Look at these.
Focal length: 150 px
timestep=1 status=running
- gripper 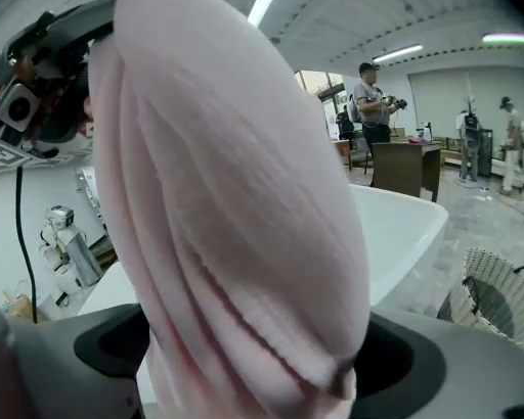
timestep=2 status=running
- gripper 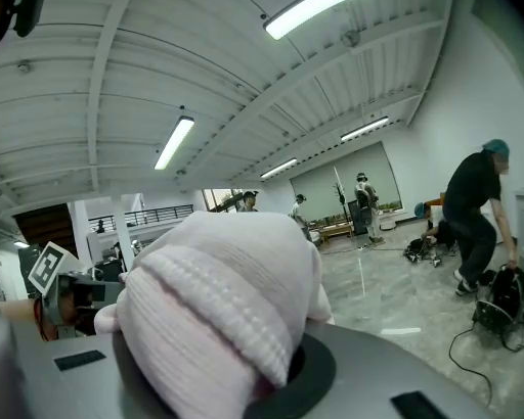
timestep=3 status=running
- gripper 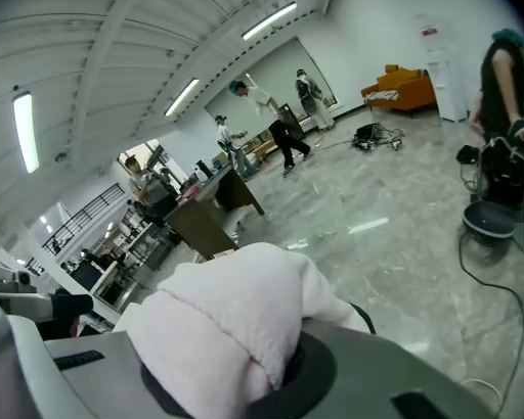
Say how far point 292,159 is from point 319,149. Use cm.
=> around 57.2 centimetres
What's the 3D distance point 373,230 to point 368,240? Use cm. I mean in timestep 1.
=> around 5.8 centimetres
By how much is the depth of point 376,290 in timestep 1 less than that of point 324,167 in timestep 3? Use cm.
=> 137.8 centimetres
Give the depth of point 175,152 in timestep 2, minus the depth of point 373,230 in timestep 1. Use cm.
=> 185.1 centimetres
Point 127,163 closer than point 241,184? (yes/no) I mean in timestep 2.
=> yes
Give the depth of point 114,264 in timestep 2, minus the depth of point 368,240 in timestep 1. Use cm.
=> 132.2 centimetres
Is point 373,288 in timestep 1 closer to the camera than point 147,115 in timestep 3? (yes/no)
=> yes
